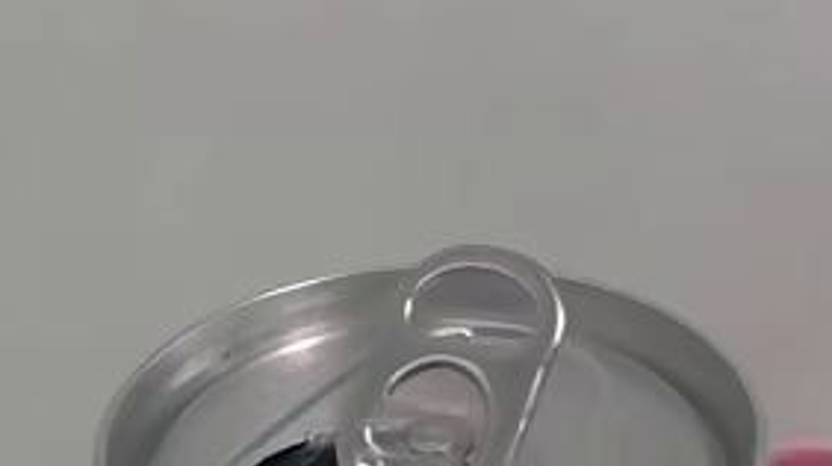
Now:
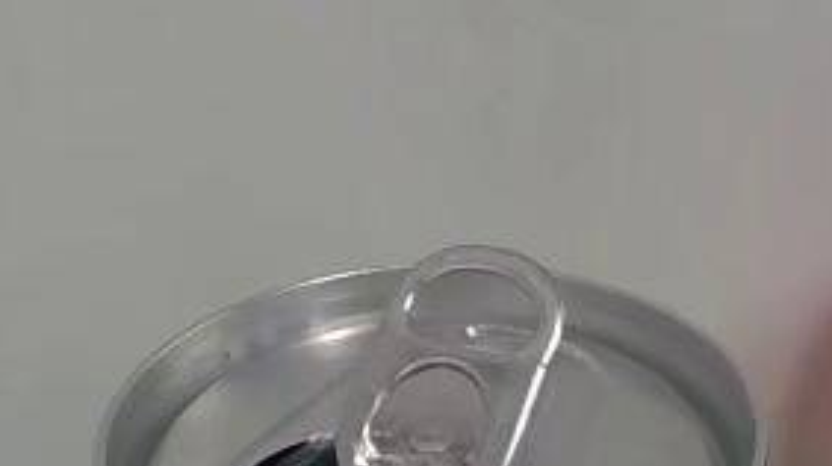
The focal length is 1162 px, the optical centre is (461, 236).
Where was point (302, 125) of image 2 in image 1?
[344, 247]
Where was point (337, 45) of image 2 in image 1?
[380, 197]
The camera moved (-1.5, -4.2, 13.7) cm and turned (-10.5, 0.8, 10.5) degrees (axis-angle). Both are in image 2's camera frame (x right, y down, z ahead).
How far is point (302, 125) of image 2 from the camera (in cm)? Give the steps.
In image 1: (344, 247)
Lens distortion: small
Without the rotation = (344, 247) rotated by (10.5, -0.8, -10.5) degrees = (310, 56)
Parallax in y = 56 - 125 = -69 px
Pixels from centre = 56 - 236 = -180 px
Depth = (focal length * move down - pixels from centre * move ahead) / parallax = (1162 * (-4.2) - (-180) * 13.7) / (-69) = (-4880.4 - (-2466)) / (-69) = -2414.4 / (-69) = 35.0 cm
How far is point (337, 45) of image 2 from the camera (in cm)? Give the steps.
In image 1: (380, 197)
Lens distortion: small
Without the rotation = (380, 197) rotated by (10.5, -0.8, -10.5) degrees = (336, -1)
Parallax in y = -1 - 45 = -46 px
Pixels from centre = -1 - 236 = -237 px
Depth = (focal length * move down - pixels from centre * move ahead) / parallax = (1162 * (-4.2) - (-237) * 13.7) / (-46) = (-4880.4 - (-3246.9)) / (-46) = -1633.5 / (-46) = 35.5 cm
